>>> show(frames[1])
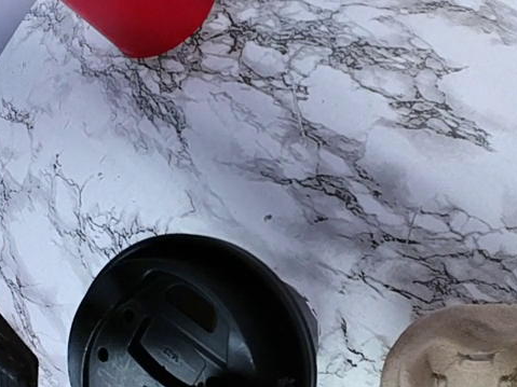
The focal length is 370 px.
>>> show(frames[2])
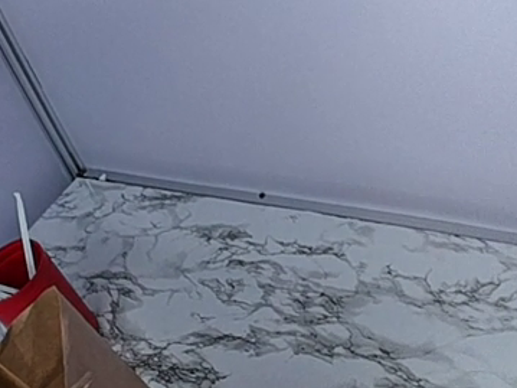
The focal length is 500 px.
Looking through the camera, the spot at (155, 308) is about 0.657 m away.
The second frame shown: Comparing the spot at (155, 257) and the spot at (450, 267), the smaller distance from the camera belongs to the spot at (450, 267).
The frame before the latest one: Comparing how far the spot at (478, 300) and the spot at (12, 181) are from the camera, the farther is the spot at (12, 181).
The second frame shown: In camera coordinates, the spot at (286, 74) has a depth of 0.632 m.
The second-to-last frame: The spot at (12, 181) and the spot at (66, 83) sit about 0.114 m from each other.
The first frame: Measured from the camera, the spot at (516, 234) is 0.177 m away.
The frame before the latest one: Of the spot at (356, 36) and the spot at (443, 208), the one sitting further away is the spot at (356, 36).
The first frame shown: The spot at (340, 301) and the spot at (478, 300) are 0.080 m apart.
